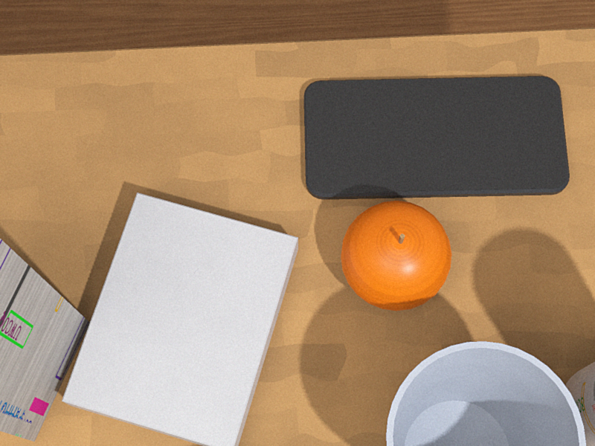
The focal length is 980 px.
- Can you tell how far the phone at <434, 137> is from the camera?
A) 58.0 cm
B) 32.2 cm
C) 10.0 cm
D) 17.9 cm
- A
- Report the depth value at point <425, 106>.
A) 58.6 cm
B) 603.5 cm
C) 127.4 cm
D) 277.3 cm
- A
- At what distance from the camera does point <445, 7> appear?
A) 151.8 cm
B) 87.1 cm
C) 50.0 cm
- A
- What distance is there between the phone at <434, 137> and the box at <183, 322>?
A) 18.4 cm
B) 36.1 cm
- A
